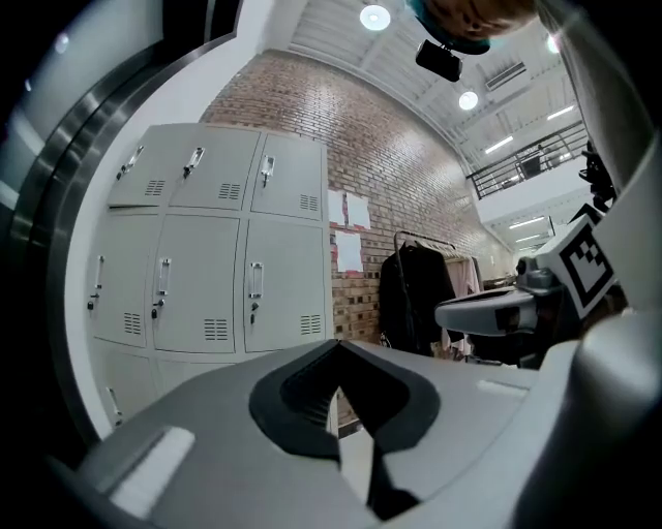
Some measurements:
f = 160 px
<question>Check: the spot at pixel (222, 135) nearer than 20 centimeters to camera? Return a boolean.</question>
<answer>False</answer>
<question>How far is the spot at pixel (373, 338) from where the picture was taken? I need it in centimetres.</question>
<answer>That's 102.9 centimeters.</answer>
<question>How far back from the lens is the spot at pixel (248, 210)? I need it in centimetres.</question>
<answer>46.9 centimeters from the camera.</answer>
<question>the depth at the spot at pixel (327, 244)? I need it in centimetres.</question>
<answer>About 57.4 centimeters from the camera.</answer>
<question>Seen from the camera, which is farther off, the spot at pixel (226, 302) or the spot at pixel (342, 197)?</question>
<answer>The spot at pixel (342, 197) is farther.</answer>
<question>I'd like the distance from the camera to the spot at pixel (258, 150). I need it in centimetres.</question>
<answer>Maybe 51.9 centimeters.</answer>
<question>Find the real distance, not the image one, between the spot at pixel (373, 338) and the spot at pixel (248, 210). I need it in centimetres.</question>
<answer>roughly 107.6 centimeters</answer>
